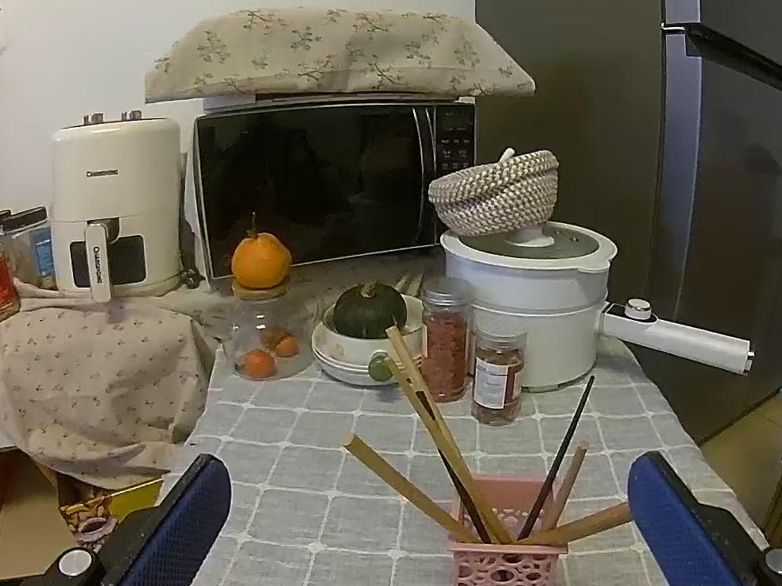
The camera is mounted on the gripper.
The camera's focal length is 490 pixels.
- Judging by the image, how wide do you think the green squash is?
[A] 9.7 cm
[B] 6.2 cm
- [A] 9.7 cm
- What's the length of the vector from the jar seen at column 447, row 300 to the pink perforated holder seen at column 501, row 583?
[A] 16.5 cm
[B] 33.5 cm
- [B] 33.5 cm
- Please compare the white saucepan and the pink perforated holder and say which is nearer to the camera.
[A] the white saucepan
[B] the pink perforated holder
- [B] the pink perforated holder
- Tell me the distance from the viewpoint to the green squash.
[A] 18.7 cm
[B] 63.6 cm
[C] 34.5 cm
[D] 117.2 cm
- [B] 63.6 cm
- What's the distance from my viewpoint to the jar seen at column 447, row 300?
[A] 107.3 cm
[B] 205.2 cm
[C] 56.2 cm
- [C] 56.2 cm
